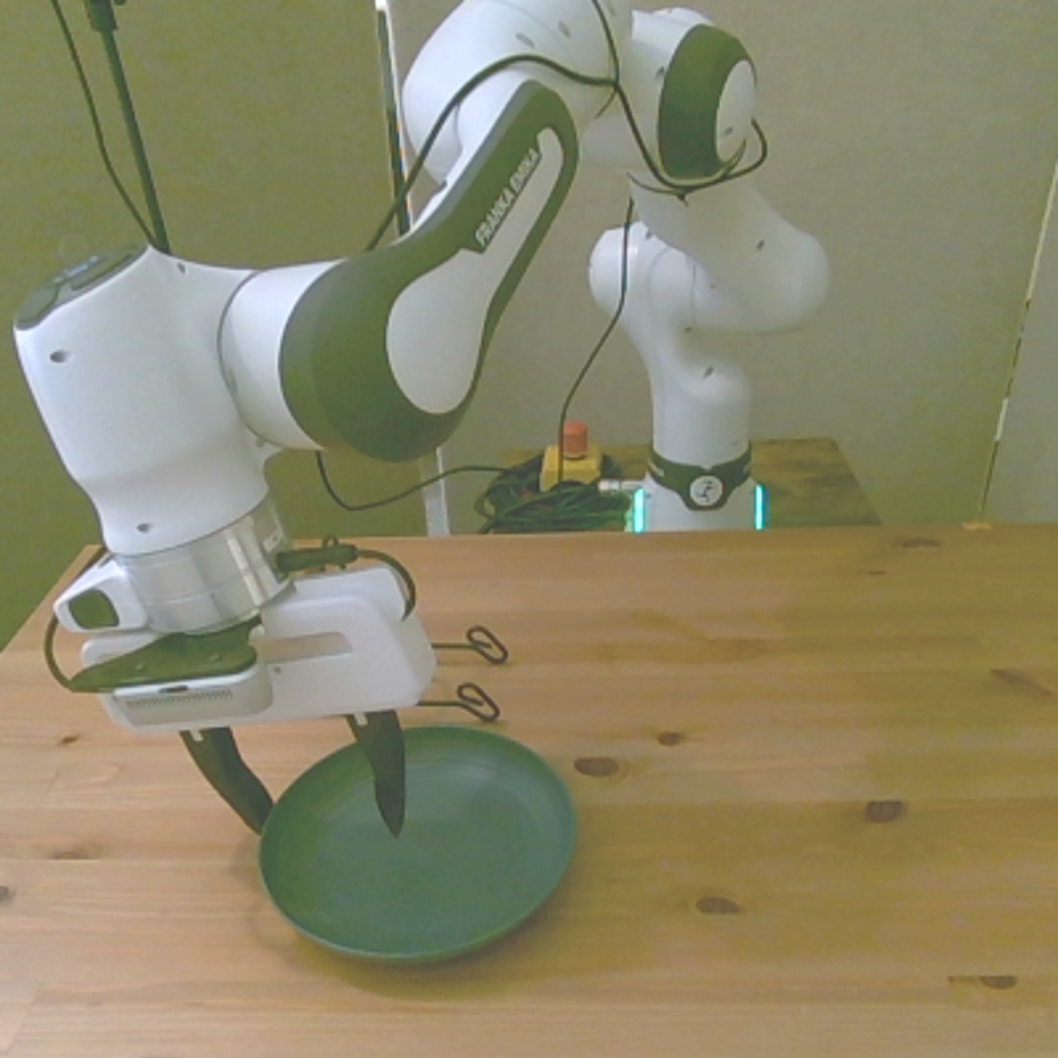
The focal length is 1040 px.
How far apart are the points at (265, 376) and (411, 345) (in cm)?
8.1
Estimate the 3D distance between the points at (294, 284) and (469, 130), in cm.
14.3
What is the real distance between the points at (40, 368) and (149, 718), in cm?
21.7
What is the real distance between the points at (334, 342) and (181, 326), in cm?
7.7
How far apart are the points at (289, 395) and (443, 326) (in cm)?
8.1
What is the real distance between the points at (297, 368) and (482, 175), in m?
0.15
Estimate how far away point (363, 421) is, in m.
0.49
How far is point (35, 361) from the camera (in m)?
0.47
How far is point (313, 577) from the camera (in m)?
0.55
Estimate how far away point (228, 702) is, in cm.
58.5
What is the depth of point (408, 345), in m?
0.48
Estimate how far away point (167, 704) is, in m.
0.60
